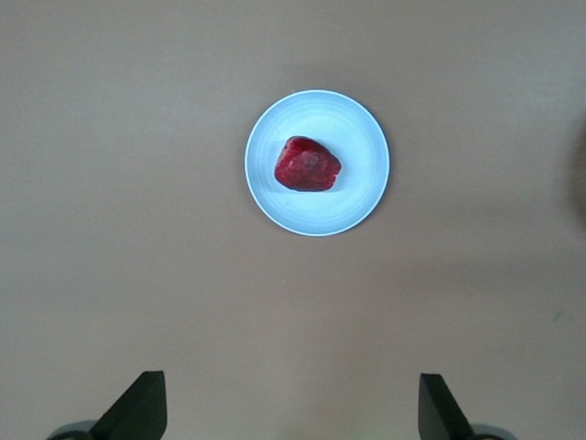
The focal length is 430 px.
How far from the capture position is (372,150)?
0.593 meters

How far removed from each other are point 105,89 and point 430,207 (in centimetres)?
49.6

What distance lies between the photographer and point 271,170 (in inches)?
24.42

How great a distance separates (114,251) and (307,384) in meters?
0.367

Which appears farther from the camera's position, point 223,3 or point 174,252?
point 174,252

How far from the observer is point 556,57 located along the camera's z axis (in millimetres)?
554

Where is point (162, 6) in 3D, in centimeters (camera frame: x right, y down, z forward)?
(-17.9, -29.3, 60.9)

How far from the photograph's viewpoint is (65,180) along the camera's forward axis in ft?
2.194

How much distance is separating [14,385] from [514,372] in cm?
82.1

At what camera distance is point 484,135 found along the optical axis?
22.92 inches

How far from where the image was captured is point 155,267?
675 millimetres

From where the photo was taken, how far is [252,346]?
0.677 metres

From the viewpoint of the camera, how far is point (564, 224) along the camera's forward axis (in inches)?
23.12

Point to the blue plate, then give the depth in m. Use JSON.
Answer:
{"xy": [355, 198], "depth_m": 0.608}

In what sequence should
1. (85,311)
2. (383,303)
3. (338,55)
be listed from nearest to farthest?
(338,55)
(383,303)
(85,311)

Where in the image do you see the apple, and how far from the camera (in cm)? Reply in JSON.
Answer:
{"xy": [307, 164], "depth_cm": 55.1}

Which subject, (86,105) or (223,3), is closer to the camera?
(223,3)

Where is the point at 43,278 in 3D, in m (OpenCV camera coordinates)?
(-0.396, 0.094, 0.702)

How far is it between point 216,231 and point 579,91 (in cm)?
54.3
